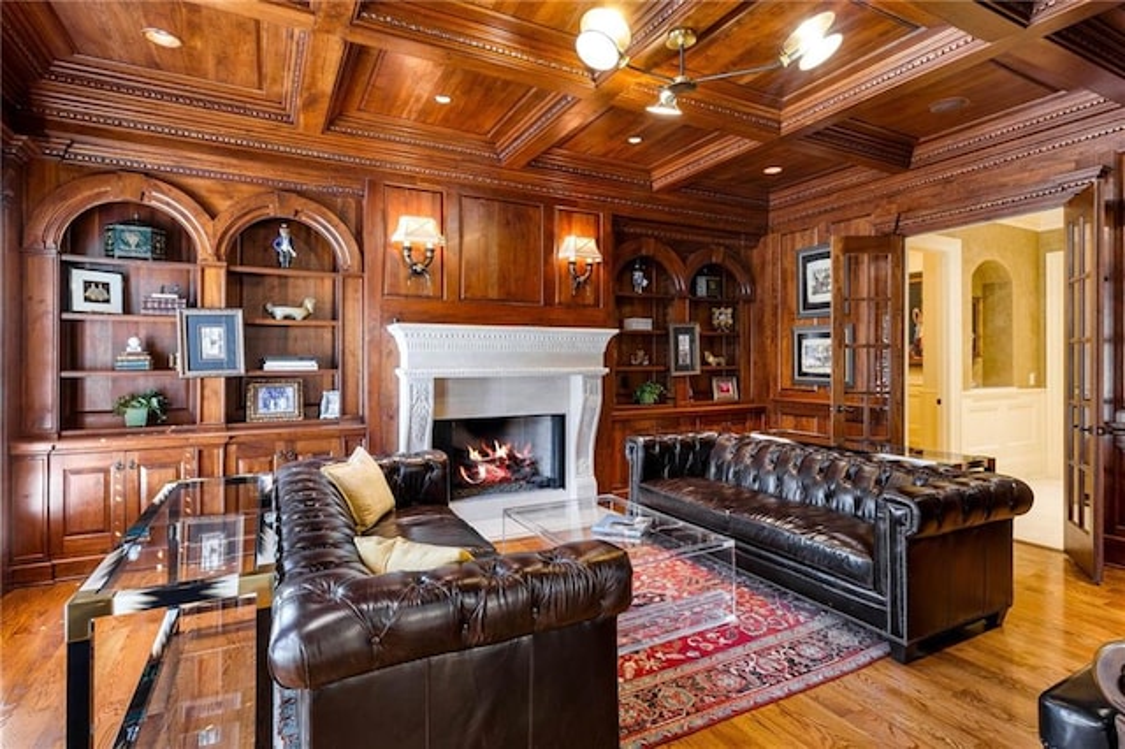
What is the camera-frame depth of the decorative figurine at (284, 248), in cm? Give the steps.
Edges: (280, 224), (291, 267)
True size across the line of sight ≈ 33.8 cm
Size in pixels = √((291 - 280)² + (267 - 224)²) = 44 px
Focal length ≈ 580 px
Depth = focal length · true size / size in pixels = 580 · 33.8 / 44 = 445.5 cm
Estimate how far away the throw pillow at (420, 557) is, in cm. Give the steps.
Edges: (358, 554), (473, 554)
True size across the line of sight ≈ 35.0 cm
Size in pixels = 473 - 358 = 115 px
Depth = focal length · true size / size in pixels = 580 · 35.0 / 115 = 176.5 cm
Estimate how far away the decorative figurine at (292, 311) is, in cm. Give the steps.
Edges: (265, 311), (315, 305)
True size across the line of sight ≈ 37.7 cm
Size in pixels = √((315 - 265)² + (311 - 305)²) = 50 px
Depth = focal length · true size / size in pixels = 580 · 37.7 / 50 = 437.3 cm
